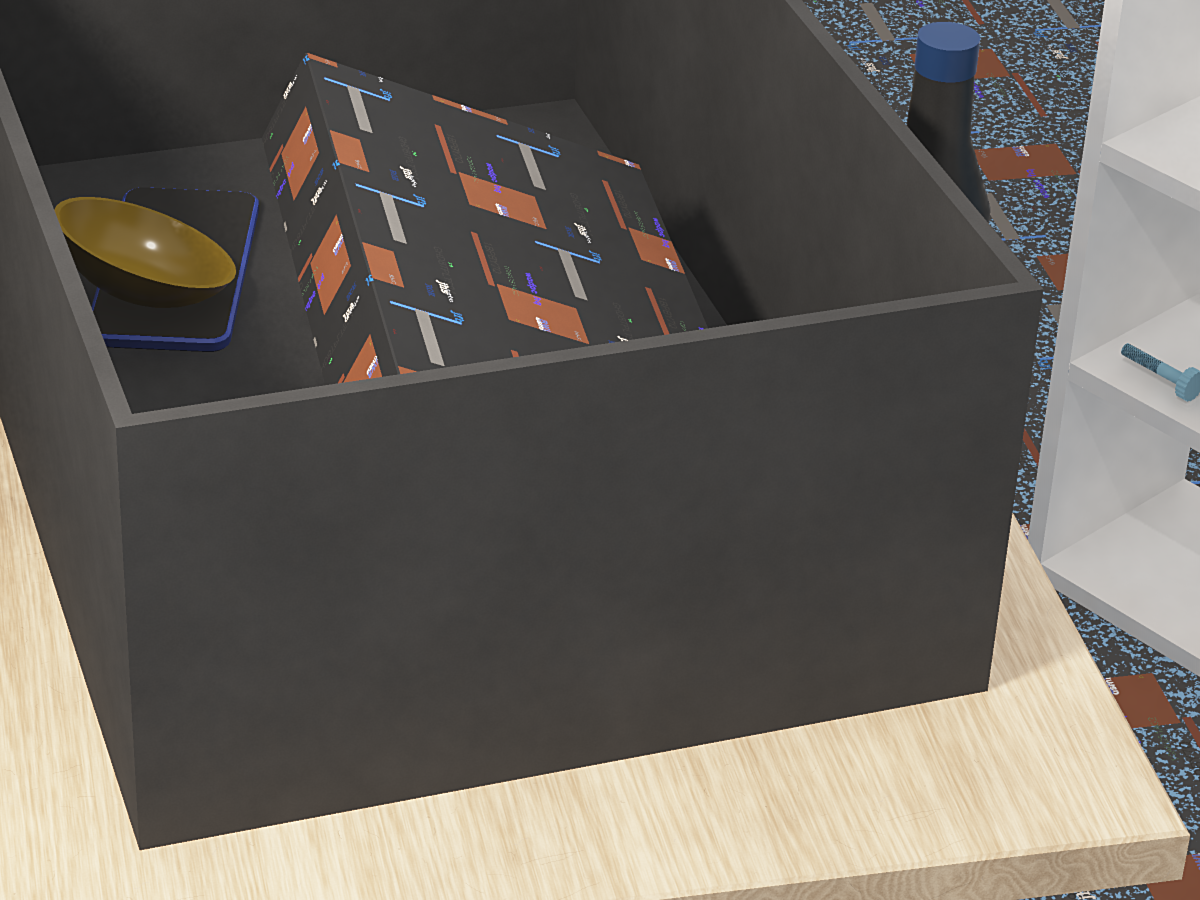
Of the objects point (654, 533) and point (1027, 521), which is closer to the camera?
point (654, 533)

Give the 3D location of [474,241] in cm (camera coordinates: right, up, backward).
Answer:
(-5.9, 9.9, -151.1)

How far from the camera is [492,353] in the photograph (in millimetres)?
1432

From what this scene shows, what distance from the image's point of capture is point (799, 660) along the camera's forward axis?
4.724 feet

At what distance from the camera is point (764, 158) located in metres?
1.64

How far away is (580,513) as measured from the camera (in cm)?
135.1

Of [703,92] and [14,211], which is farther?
[703,92]

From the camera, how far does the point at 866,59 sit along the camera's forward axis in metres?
3.78

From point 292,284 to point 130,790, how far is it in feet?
1.48

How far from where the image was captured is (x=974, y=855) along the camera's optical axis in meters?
1.40

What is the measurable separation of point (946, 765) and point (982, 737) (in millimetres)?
28

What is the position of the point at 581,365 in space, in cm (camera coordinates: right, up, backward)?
(-0.8, 3.5, -130.8)

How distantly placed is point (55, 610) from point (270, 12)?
472 mm

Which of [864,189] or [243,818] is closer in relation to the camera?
[243,818]

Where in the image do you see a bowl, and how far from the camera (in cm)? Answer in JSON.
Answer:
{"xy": [142, 253], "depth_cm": 174.3}

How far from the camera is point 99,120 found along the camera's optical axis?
1847mm

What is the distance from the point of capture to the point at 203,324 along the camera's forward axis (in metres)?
1.70

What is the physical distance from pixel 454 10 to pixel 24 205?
51.7 centimetres
